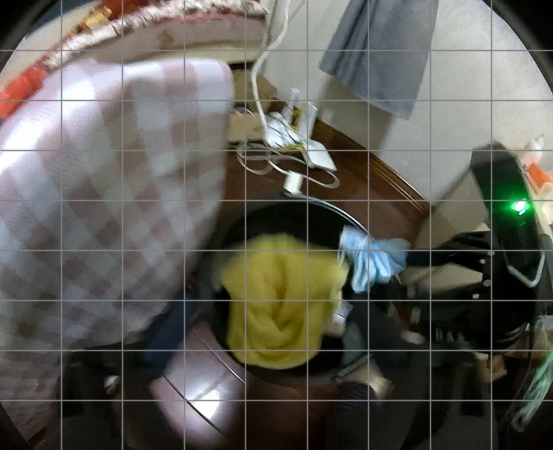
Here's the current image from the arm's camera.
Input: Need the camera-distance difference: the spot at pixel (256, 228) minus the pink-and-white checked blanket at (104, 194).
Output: ~23.2 centimetres
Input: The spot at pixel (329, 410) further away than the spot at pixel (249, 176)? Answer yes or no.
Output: no
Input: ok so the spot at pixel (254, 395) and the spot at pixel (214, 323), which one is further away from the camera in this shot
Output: the spot at pixel (254, 395)
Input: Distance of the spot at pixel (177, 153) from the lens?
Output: ~9.8 centimetres
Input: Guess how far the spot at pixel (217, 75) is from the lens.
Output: ~7.7 centimetres
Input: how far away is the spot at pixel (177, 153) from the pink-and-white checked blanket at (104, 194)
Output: ~4.4 centimetres
